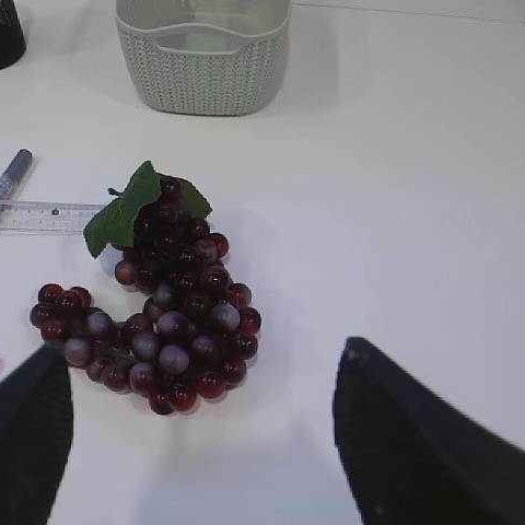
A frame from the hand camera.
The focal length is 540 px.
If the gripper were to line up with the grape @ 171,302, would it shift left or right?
I'd say left.
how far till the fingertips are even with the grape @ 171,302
Close to 0.201 m.
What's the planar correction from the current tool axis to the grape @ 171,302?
It's 0.016 m left and 0.106 m down.
